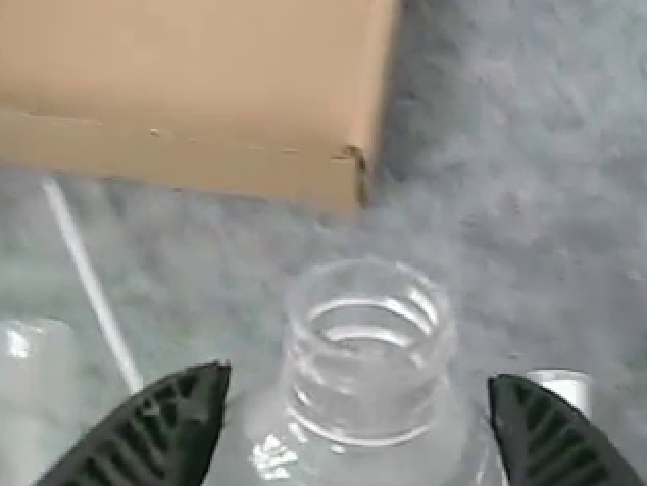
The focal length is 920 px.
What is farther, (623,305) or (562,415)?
(623,305)

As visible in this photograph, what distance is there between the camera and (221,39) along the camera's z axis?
1.017 ft

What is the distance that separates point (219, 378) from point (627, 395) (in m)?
0.179

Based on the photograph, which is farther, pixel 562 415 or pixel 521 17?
pixel 521 17

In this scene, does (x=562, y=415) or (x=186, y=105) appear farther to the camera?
(x=186, y=105)

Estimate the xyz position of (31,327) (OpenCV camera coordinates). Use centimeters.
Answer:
(-8.9, 2.6, 28.9)

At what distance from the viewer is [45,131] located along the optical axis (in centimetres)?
27.1

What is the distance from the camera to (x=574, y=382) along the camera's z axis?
273 mm

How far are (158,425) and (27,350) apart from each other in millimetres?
183

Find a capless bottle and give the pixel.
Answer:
[364,335]

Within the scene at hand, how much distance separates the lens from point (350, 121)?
0.984 ft

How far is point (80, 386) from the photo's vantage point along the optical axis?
284 mm

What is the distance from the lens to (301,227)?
0.295 meters

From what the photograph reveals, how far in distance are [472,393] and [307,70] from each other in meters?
0.118

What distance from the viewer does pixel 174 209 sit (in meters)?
0.298

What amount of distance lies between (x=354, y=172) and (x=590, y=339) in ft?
0.305

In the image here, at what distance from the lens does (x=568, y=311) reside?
281mm

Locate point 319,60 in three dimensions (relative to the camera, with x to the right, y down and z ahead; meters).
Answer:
(-0.001, -0.061, 0.306)
